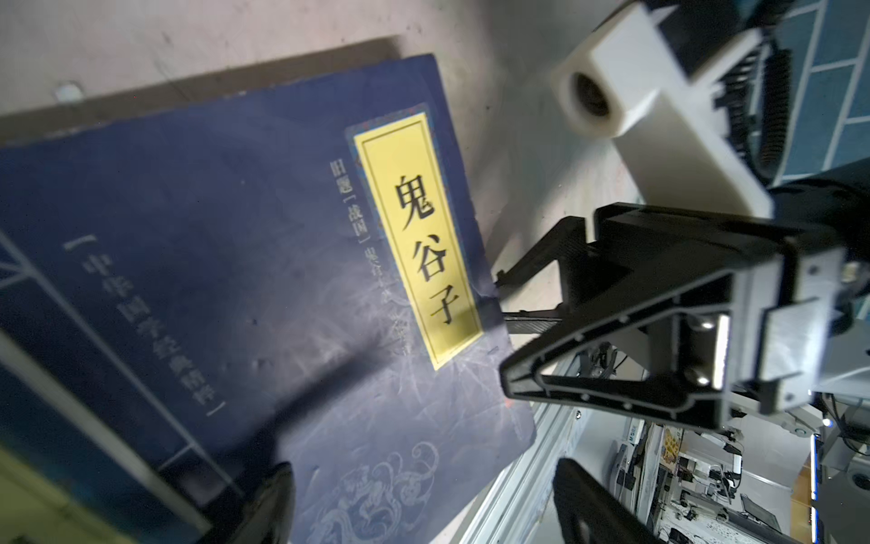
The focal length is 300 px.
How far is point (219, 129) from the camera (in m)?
0.074
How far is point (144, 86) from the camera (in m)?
0.069
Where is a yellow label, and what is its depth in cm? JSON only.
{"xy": [397, 152], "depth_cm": 10.2}
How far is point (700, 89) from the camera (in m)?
0.097
